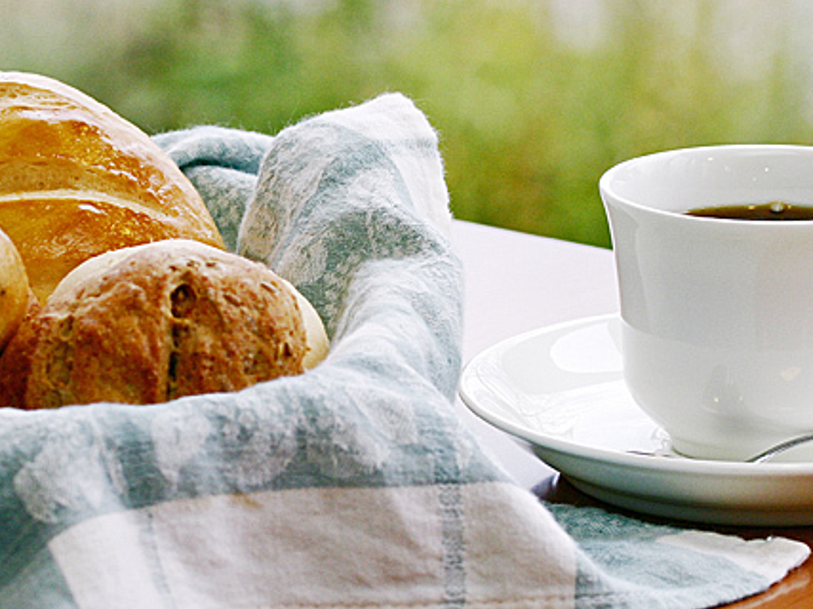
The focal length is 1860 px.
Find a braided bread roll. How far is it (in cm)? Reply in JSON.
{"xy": [42, 170], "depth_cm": 65.4}
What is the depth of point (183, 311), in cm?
51.8
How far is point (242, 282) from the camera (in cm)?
52.7
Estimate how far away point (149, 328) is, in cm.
51.1
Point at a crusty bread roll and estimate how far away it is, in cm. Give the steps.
Location: (158, 332)
Endpoints: (2, 358), (311, 309)
Apparent size = √((311 - 2)² + (358 - 309)²) = 313 px
Physical size ≈ 8.7 cm
Depth = focal length · physical size / apparent size = 1860 · 8.7 / 313 = 51.7 cm
